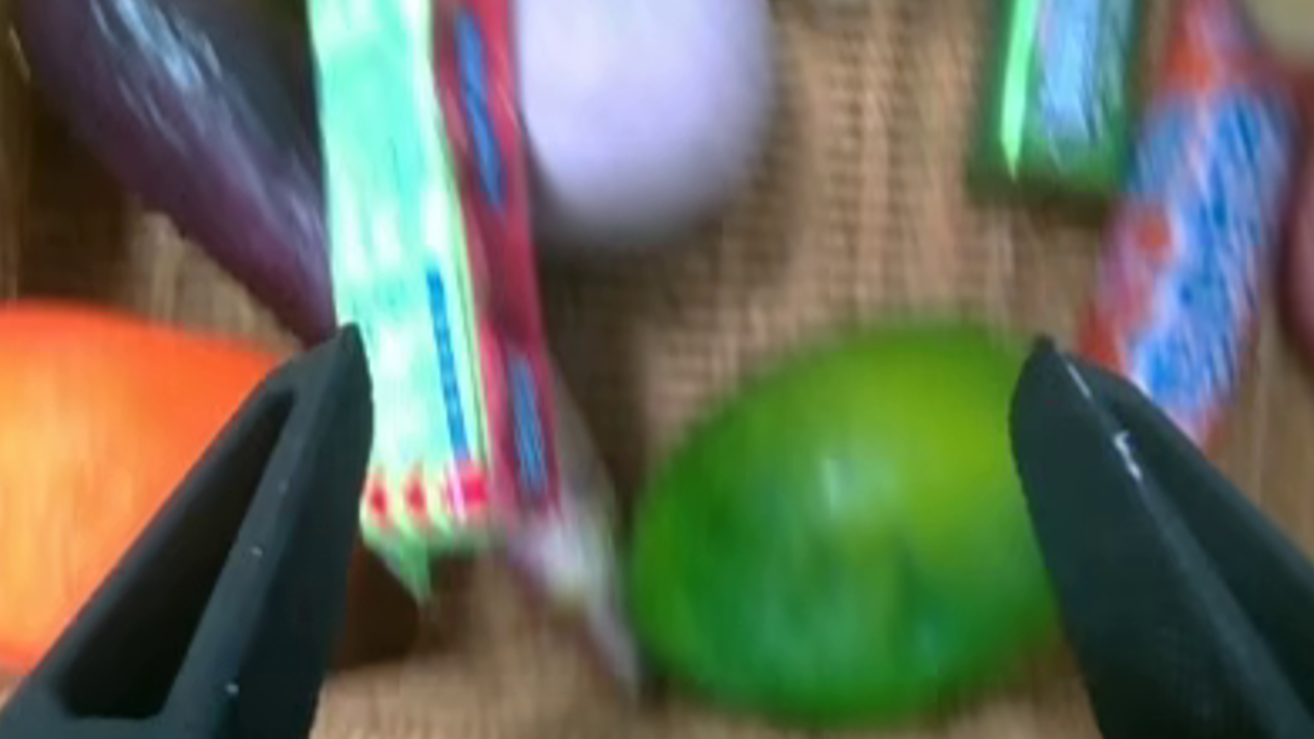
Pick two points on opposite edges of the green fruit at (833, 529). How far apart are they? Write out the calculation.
True span ≈ 6.2 cm
Endpoints: (818, 342), (850, 727)
Span in the image = √((850 - 818)² + (727 - 342)²) = 386 px
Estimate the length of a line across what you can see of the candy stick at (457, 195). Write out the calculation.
True span ≈ 3.2 cm
Endpoints: (328, 208), (529, 189)
Span in the image = √((529 - 328)² + (208 - 189)²) = 202 px
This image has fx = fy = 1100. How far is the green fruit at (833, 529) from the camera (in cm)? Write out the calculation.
Distance from the camera = focal length · true span / span in the image = 1100 · 6.2 / 386 = 17.7 cm
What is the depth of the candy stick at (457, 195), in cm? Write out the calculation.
Distance from the camera = focal length · true span / span in the image = 1100 · 3.2 / 202 = 17.4 cm
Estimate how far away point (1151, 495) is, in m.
0.101
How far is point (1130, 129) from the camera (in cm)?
21.1
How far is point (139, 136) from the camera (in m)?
0.188
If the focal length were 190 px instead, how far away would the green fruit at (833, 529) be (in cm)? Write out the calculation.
Distance from the camera = focal length · true span / span in the image = 190 · 6.2 / 386 = 3.1 cm
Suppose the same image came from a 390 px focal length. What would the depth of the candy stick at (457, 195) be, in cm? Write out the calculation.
Distance from the camera = focal length · true span / span in the image = 390 · 3.2 / 202 = 6.2 cm
